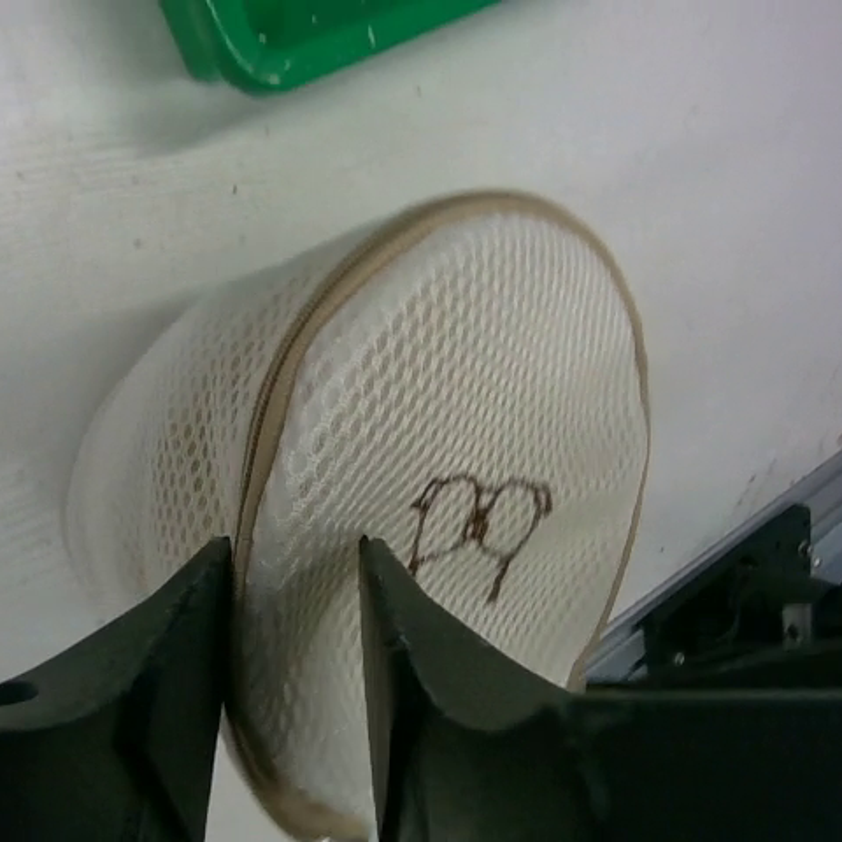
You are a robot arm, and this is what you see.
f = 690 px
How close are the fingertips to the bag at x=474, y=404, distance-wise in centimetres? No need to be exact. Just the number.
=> 5
